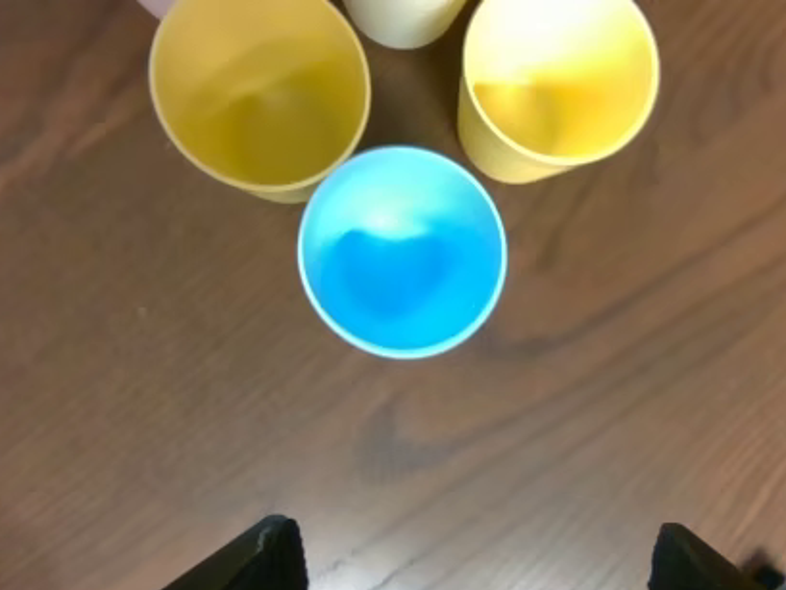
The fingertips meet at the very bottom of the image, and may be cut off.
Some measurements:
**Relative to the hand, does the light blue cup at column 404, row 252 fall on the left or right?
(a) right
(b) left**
(b)

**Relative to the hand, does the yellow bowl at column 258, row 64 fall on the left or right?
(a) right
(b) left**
(b)

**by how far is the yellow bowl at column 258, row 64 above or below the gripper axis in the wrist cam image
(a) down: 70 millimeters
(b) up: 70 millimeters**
(b)

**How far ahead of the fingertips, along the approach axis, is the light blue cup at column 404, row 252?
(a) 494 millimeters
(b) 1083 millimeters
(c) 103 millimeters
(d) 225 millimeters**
(d)

